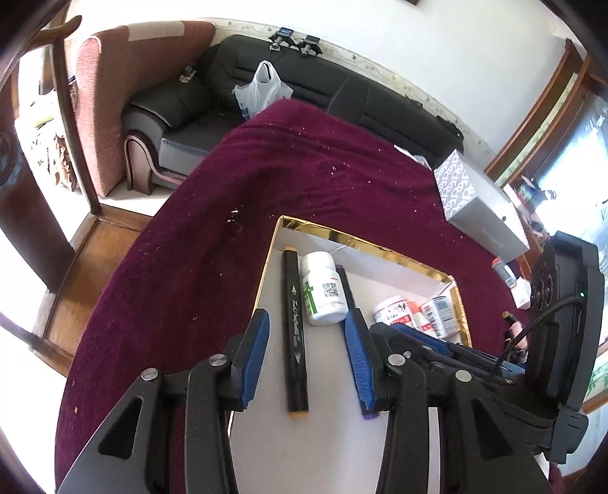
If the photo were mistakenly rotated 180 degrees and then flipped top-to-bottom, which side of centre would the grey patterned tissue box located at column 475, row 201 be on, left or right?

left

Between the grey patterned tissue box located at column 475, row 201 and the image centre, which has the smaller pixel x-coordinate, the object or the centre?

the centre

